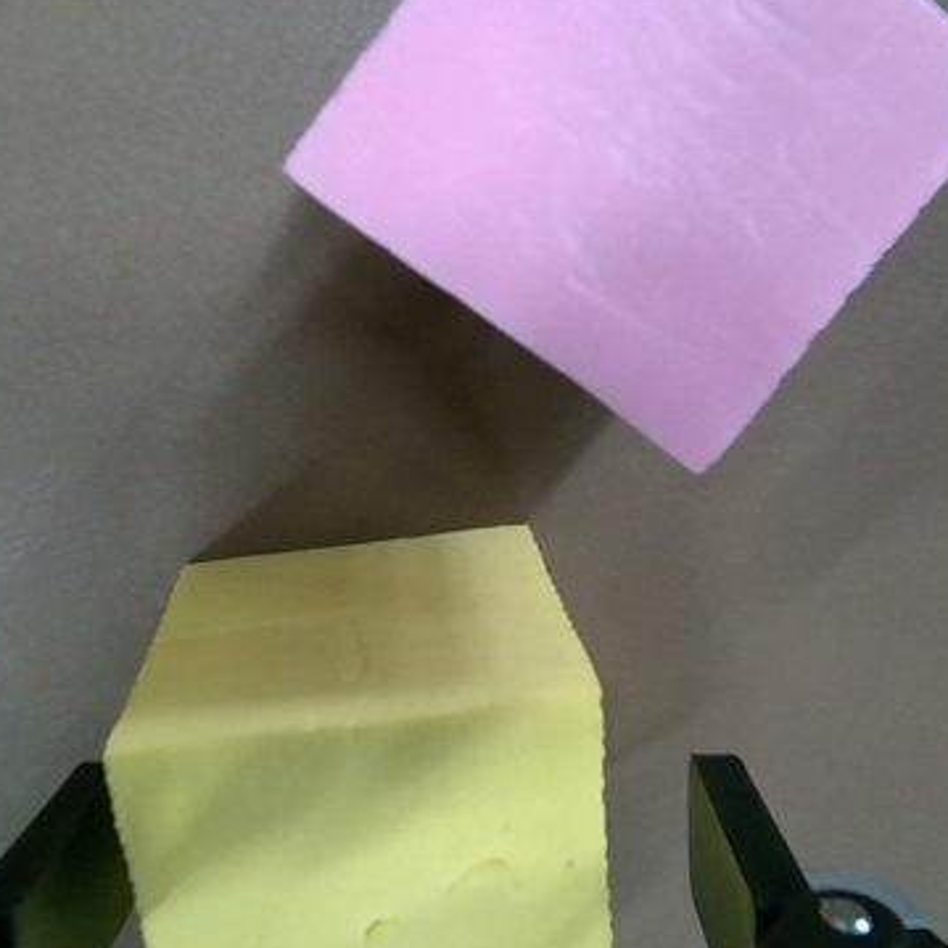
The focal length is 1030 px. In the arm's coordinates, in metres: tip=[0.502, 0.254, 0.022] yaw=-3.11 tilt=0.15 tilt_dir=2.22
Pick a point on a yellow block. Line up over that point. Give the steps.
Yellow block: pixel (355, 833)
Spot straight below the gripper: (412, 782)
Offset right in the image ≈ -0.007 m
Offset up in the image ≈ 0.017 m, after correcting for the viewing angle (in raw pixels, the point is below the landing spot)
Image right, in the arm's axes = (cos(yaw), sin(yaw)) = (cos(-3.11), sin(-3.11)) = (-1.000, -0.032)
Image up, in the arm's axes = (-sin(yaw), cos(yaw)) = (0.032, -1.000)
Move = offset right × image right + offset up × image up = -0.007 × (-1.000, -0.032) + 0.017 × (0.032, -1.000) = (0.008, -0.017) m
Target = tip + move = (0.502, 0.254) + (0.008, -0.017) = (0.510, 0.237) m
Distance to move = √(0.008² + (-0.017)²) = 0.019 m
Already lined up (within 0.02 m)? 0.019 < 0.02, so yes
